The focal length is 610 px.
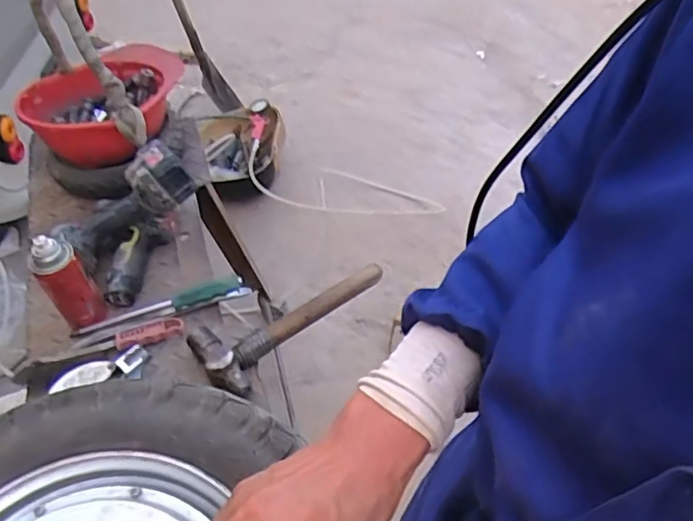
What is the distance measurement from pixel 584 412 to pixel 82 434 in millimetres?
362

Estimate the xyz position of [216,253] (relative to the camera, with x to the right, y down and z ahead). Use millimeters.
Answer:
(-317, -18, 1485)

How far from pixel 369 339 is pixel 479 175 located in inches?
49.77

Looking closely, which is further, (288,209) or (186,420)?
(288,209)

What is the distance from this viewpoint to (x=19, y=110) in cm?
102.9

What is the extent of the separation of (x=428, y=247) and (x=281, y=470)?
189.0 centimetres

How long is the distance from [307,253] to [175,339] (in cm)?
114.2

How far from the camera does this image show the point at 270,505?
1.082 ft

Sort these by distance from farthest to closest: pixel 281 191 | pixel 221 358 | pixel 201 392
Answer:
pixel 281 191
pixel 221 358
pixel 201 392

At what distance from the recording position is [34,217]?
3.590ft

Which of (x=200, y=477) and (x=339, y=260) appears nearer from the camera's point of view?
(x=200, y=477)

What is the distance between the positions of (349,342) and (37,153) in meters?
0.970

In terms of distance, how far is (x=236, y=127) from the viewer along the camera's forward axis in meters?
2.474

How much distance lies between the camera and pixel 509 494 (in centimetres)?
32.0

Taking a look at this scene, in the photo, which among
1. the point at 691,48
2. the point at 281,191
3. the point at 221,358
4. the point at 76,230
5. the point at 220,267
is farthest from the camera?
the point at 281,191

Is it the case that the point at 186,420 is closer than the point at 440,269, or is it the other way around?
the point at 186,420

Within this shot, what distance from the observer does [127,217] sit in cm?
96.1

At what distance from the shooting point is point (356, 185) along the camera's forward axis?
87.83 inches

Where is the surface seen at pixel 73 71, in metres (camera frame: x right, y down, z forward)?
(-0.504, -0.348, 1.119)

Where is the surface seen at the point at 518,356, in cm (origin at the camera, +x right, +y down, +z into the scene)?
(8.9, 4.9, 31.3)

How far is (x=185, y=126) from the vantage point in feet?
3.802

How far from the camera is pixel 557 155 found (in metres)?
0.398

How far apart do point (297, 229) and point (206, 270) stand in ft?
3.558
